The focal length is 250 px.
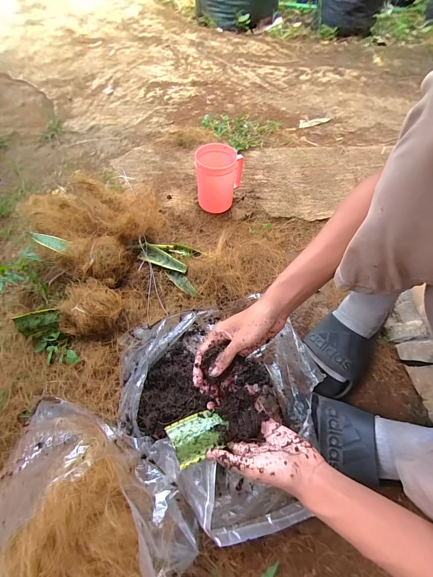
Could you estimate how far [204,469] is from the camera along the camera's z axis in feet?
1.211

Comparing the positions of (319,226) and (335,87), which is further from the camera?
(335,87)

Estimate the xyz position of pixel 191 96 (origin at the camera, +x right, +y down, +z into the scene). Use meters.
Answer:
(-0.101, -0.761, 1.006)

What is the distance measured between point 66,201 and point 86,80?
847mm

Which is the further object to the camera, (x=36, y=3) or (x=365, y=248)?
(x=36, y=3)

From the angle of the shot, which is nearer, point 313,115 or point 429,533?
point 429,533

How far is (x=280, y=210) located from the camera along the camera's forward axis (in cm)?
68.0

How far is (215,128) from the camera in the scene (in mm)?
849

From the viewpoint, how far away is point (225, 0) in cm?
127.7

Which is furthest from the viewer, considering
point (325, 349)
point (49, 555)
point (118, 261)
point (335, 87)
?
point (335, 87)

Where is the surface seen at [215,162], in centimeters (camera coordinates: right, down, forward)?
(-0.2, -31.3, 63.0)

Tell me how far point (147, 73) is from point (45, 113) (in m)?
0.481

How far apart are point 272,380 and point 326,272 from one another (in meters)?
0.238

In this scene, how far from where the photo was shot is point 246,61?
3.721ft

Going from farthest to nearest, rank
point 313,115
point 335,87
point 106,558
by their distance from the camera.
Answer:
point 335,87, point 313,115, point 106,558

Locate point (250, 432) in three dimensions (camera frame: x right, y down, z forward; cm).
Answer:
(4.8, 20.4, 36.1)

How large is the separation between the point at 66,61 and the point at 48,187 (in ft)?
3.059

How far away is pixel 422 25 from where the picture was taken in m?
1.326

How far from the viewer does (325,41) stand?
1201mm

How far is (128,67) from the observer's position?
3.802 ft

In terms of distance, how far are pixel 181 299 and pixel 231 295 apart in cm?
11.4

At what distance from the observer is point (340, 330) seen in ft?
1.552

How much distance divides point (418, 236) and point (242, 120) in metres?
0.858
